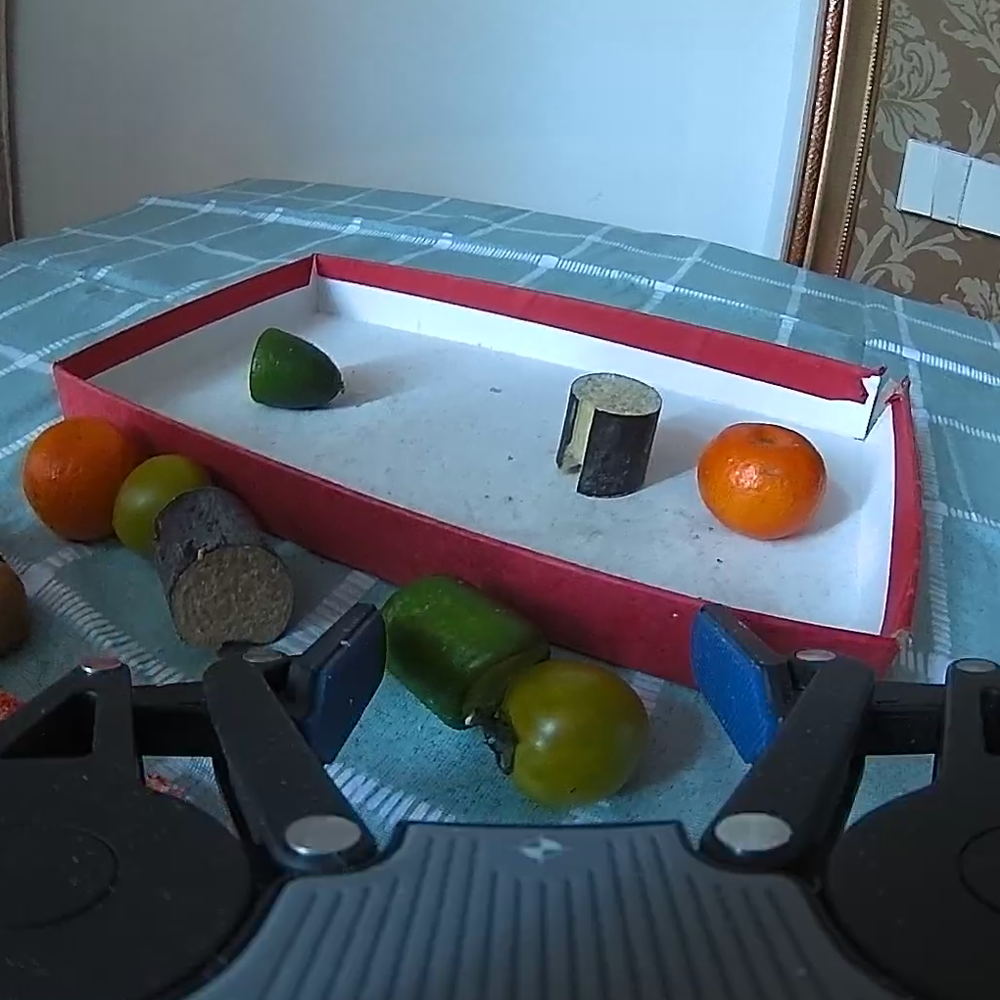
Q1. teleop here, will the small orange @ <761, 479> fit between the pads at 91 mm open?
A1. Yes

Q2. Tell me: the red tray @ <547, 586> or the cut green fruit @ <292, 370>, which is nearer the camera?
A2. The red tray

Q3. Give the depth of the small orange @ <761, 479> relative to the camera. [mm]
A3. 235 mm

